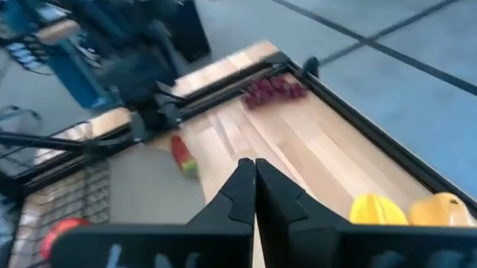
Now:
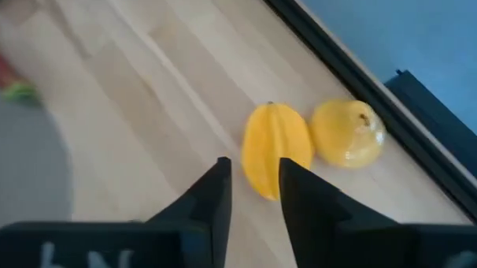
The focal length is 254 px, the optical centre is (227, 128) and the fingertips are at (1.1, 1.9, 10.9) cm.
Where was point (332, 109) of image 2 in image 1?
[426, 201]
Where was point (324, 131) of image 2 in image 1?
[421, 219]
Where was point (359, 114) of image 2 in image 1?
[449, 200]
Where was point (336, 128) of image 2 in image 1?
[432, 215]
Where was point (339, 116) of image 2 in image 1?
[433, 205]
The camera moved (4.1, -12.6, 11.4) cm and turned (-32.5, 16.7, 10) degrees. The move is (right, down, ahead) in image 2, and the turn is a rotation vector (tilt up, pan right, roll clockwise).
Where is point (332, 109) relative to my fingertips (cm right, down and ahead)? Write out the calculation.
In image 1: (426, 201)
Lens distortion: small
Corrected for the turn = (426, 201) rotated by (32.5, -16.7, -10) degrees = (326, 27)
Shift in y = 27 - 109 = -82 px
Pixels from centre = 27 - 128 = -101 px
Depth = (focal length × move down - pixels from centre × move ahead) / shift = (254 × (-12.6) - (-101) × 11.4) / (-82) = (-3200.4 - (-1151.4)) / (-82) = -2049 / (-82) = 25.0 cm
Right of the camera = (x - centre x) × depth / focal length = (332 - 227) × 25.0 / 254 = 10.3 cm
Down from the camera = (y - centre y) × depth / focal length = (109 - 128) × 25.0 / 254 = -1.9 cm
From the fingertips = (right, down, depth) - fingertips = (10.3, -1.9, 25.0) - (1.1, 1.9, 10.9) = (9.2, -3.8, 14.1) cm
Between the fingers? no
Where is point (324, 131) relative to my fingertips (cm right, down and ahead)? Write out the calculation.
In image 1: (421, 219)
Lens distortion: small
Corrected for the turn = (421, 219) rotated by (32.5, -16.7, -10) degrees = (321, 44)
Shift in y = 44 - 131 = -87 px
Pixels from centre = 44 - 128 = -84 px
Depth = (focal length × move down - pixels from centre × move ahead) / shift = (254 × (-12.6) - (-84) × 11.4) / (-87) = (-3200.4 - (-957.6)) / (-87) = -2242.8 / (-87) = 25.8 cm
Right of the camera = (x - centre x) × depth / focal length = (324 - 227) × 25.8 / 254 = 9.9 cm
Down from the camera = (y - centre y) × depth / focal length = (131 - 128) × 25.8 / 254 = 0.3 cm
From the fingertips = (right, down, depth) - fingertips = (9.9, 0.3, 25.8) - (1.1, 1.9, 10.9) = (8.8, -1.6, 14.9) cm
Between the fingers? no
